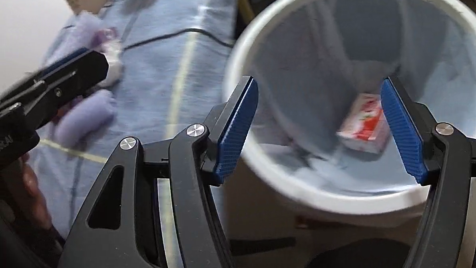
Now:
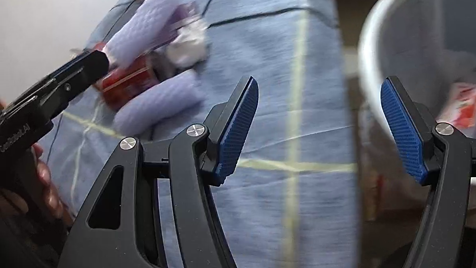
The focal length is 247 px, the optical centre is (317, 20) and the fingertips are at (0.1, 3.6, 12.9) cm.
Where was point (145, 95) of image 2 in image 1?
[74, 111]
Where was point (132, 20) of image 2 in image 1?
[64, 46]
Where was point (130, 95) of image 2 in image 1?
[66, 112]
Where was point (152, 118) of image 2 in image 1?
[80, 132]
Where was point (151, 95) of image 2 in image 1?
[78, 111]
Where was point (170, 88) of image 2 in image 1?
[91, 105]
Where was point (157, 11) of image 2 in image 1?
[79, 38]
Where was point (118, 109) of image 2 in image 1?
[57, 124]
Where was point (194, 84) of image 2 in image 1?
[109, 101]
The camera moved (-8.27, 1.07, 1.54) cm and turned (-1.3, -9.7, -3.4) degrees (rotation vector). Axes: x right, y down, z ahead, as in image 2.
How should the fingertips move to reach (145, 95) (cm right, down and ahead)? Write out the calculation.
Same point in image 1: (74, 111)
Lens distortion: too large to triangulate
Depth ≈ 18.8 cm
Right of the camera ≈ -16.8 cm
Down from the camera ≈ 7.3 cm
From the fingertips = (right, down, depth) - fingertips = (-16.8, 7.3, 18.8) - (0.1, 3.6, 12.9) = (-16.9, 3.7, 5.9) cm
Would the fingertips close on that exact spot? no
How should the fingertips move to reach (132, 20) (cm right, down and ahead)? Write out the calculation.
Same point in image 1: (64, 46)
Lens distortion: too large to triangulate
Depth ≈ 20.6 cm
Right of the camera ≈ -19.5 cm
Down from the camera ≈ 0.0 cm
From the fingertips = (right, down, depth) - fingertips = (-19.5, 0.0, 20.6) - (0.1, 3.6, 12.9) = (-19.6, -3.6, 7.7) cm
Would the fingertips close on that exact spot? no
